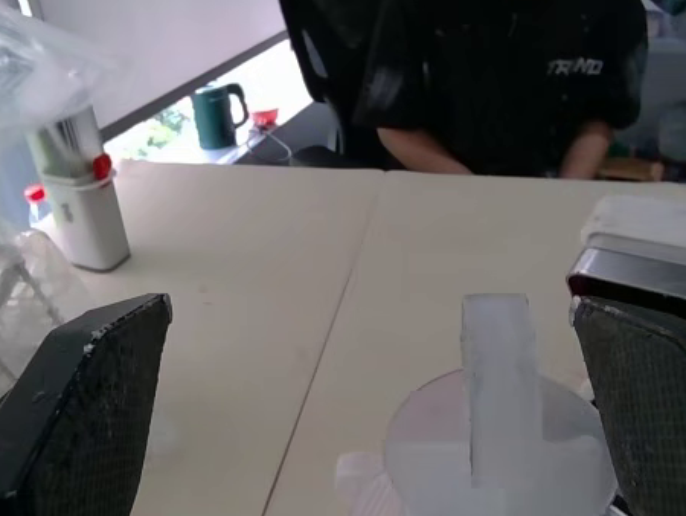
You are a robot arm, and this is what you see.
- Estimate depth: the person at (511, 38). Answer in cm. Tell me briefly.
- Estimated at 99.2 cm.
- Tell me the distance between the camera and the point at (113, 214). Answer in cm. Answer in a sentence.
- That's 57.7 cm.
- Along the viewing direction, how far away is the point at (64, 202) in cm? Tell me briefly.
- Roughly 55.1 cm from the viewpoint.
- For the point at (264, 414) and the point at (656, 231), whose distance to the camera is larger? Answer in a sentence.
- The point at (264, 414) is farther.
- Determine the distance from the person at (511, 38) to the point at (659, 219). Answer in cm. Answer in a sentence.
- The distance is about 93.0 cm.
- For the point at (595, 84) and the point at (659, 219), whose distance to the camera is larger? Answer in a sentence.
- My answer is the point at (595, 84).
